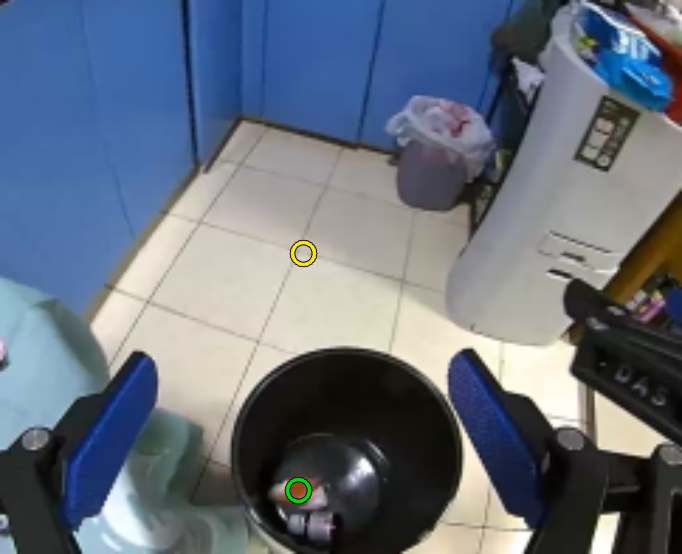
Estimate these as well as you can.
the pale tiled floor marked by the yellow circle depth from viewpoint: 109.6cm
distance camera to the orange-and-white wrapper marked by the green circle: 50.7cm
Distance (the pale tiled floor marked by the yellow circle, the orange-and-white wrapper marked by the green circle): 69.6cm
